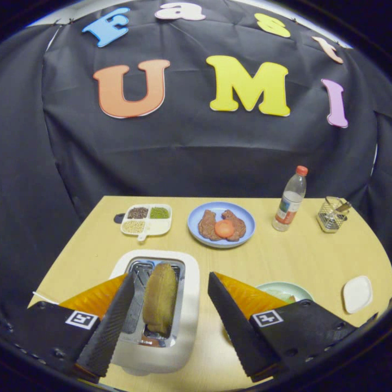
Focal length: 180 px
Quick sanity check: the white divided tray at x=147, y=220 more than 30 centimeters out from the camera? Yes.
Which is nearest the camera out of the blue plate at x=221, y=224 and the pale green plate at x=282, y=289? The pale green plate.
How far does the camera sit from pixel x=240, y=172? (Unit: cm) Approximately 76.0 centimeters.
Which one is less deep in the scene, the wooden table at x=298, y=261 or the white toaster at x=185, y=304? The white toaster.
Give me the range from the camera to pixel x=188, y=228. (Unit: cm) Approximately 52.9 centimeters.
